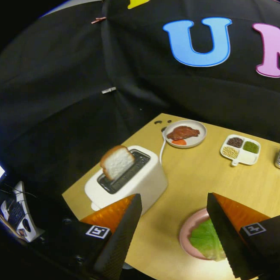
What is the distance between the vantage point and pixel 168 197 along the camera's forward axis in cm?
41.0

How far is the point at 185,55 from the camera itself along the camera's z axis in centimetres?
51.1

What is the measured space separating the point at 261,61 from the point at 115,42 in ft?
2.697

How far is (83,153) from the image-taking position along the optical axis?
92.8 centimetres

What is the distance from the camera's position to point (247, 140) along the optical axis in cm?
46.6

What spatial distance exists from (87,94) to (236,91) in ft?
2.758

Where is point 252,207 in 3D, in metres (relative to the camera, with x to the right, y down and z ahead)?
(0.314, 0.234, 0.265)

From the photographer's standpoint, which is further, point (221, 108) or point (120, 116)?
point (120, 116)

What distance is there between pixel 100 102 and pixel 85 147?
357mm

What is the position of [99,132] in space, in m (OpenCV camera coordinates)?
(-0.293, -0.058, 0.964)

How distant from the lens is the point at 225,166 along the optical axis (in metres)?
0.426

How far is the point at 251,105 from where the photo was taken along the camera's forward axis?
1.467 feet

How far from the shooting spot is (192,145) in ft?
1.790

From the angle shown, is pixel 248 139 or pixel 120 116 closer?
pixel 248 139

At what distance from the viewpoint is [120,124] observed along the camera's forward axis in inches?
41.29

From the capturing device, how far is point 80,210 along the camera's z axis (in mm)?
462

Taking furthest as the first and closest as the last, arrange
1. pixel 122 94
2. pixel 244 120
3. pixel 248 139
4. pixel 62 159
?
pixel 122 94
pixel 62 159
pixel 244 120
pixel 248 139

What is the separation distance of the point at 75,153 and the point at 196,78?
0.888 metres

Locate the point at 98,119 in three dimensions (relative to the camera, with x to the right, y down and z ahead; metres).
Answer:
(-0.294, -0.158, 0.930)

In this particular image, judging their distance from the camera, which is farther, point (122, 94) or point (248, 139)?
point (122, 94)

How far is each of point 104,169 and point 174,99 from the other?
626 millimetres

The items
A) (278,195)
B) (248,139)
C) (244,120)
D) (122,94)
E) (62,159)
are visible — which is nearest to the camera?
(278,195)

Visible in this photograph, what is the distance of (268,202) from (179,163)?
1.209 ft
